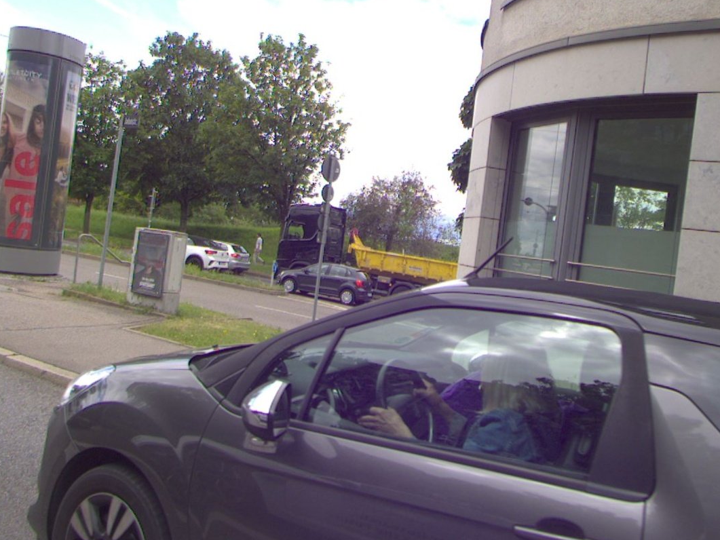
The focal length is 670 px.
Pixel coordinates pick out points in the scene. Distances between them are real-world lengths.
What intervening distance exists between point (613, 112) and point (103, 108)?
3655 centimetres

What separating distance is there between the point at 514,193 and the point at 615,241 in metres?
1.48

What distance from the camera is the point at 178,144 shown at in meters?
39.6

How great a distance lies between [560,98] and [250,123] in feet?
90.8

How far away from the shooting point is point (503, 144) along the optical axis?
680 cm

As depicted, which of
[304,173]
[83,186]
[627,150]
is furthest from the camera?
[83,186]

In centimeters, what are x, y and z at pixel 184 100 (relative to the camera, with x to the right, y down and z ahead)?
(-1038, -972, 3968)

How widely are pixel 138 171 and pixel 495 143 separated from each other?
38.0 m

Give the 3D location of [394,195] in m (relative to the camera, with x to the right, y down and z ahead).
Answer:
(2.17, -4.47, 41.38)

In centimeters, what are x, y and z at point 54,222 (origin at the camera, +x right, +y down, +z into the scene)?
(-632, -97, 1406)

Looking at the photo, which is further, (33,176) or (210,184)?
(210,184)

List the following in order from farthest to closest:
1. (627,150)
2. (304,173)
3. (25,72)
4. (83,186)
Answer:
(83,186), (304,173), (25,72), (627,150)

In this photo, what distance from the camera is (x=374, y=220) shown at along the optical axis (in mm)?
38978

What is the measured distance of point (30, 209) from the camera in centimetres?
1368

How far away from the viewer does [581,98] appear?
220 inches

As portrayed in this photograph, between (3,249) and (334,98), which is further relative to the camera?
(334,98)

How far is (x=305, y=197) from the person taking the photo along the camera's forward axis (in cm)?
3539

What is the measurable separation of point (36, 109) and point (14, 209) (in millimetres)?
1985

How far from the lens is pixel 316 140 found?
31.3 metres

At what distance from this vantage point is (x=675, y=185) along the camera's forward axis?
32.9 feet

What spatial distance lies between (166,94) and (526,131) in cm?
3796

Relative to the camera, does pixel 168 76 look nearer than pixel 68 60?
No

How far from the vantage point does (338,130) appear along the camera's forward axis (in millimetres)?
32911
